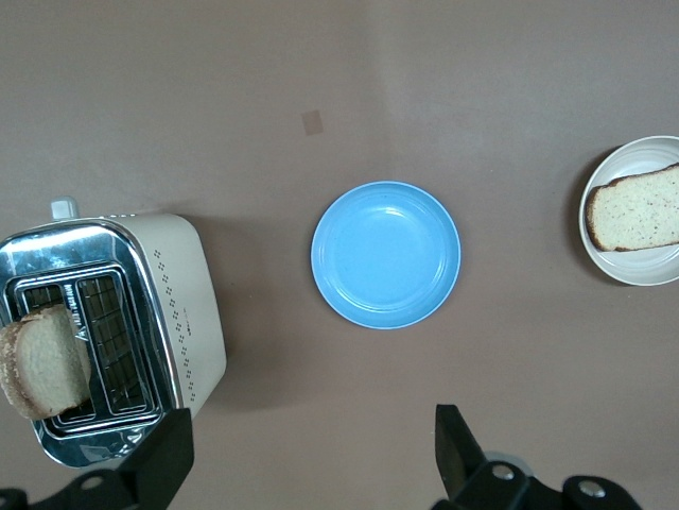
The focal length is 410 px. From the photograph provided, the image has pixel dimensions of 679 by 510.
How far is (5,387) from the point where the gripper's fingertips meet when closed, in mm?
344

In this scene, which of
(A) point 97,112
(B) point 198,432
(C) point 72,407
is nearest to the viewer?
(C) point 72,407

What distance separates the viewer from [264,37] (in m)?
0.53

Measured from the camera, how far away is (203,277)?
525mm

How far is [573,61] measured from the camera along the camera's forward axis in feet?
1.75

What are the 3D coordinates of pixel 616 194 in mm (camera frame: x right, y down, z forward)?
(364, -85, 541)

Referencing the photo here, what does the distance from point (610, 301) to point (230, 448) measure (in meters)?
0.59

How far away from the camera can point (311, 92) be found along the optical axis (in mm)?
538

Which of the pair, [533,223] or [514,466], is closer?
[514,466]

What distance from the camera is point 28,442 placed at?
1.966 feet

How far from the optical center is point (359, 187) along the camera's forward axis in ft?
1.76

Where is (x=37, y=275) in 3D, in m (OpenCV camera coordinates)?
(-0.290, 0.015, 0.387)

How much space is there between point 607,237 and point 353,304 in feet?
1.16

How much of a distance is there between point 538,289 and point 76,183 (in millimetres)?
653

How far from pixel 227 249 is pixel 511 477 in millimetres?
511

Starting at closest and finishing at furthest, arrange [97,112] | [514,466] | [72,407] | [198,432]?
1. [514,466]
2. [72,407]
3. [97,112]
4. [198,432]

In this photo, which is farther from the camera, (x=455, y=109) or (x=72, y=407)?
(x=455, y=109)

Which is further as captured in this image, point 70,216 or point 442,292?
point 442,292

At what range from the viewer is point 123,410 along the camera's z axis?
409 millimetres

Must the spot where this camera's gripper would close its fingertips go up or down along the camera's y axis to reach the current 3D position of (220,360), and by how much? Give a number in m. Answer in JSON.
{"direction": "down", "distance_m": 0.071}

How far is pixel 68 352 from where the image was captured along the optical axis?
403mm

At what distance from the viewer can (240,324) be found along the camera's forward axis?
22.88 inches

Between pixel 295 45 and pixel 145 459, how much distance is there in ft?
1.75

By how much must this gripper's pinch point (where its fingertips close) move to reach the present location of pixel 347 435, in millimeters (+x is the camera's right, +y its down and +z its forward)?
(17, 197, 442)

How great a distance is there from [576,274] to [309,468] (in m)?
0.48

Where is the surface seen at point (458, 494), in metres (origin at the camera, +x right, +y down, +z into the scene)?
(0.027, 0.054, 0.093)

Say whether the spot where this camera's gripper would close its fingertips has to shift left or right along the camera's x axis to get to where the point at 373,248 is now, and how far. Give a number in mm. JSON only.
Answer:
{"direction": "right", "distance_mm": 52}
